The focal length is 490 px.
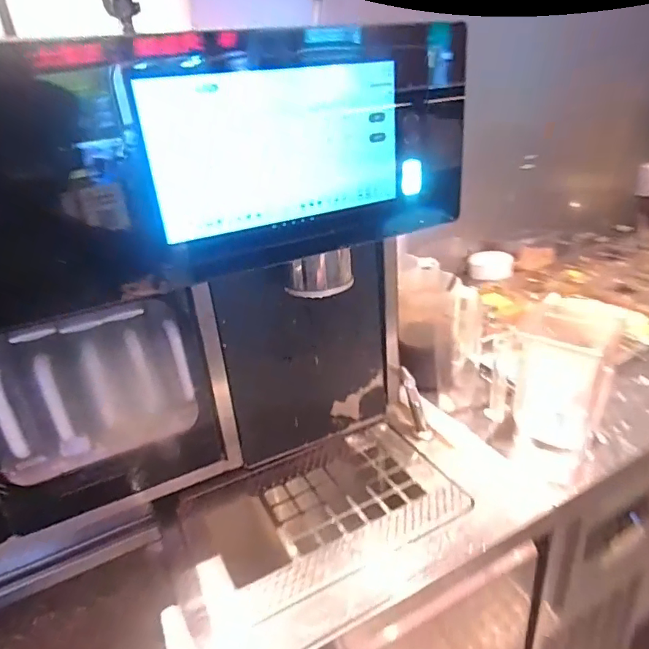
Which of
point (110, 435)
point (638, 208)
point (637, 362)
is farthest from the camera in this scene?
point (638, 208)

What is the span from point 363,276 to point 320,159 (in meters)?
0.315

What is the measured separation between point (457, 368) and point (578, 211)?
1.383 m

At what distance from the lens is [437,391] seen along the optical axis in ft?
3.328

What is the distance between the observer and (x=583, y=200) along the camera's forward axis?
1998 mm

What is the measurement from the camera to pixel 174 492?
0.831 m

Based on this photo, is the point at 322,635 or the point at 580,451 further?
the point at 580,451

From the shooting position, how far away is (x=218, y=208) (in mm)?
529

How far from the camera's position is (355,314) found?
874 mm

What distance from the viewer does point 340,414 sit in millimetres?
938

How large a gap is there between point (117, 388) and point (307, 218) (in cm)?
41.9

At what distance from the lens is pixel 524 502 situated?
2.575ft

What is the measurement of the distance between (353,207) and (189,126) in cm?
21.2

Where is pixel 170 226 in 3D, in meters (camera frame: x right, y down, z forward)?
(-0.159, -0.101, 0.506)

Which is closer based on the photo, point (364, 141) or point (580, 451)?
point (364, 141)

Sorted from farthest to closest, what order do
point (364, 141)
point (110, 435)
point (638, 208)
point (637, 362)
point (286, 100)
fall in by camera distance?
1. point (638, 208)
2. point (637, 362)
3. point (110, 435)
4. point (364, 141)
5. point (286, 100)

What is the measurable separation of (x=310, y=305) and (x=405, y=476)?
1.130 ft

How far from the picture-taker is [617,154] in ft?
6.401

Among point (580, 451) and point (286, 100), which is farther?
point (580, 451)

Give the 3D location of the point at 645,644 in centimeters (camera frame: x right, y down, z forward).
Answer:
(80.6, 80.3, 123.6)

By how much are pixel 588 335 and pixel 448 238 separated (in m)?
0.671

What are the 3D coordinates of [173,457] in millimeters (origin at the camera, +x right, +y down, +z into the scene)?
(-304, 267, 991)

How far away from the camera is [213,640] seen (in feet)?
2.042
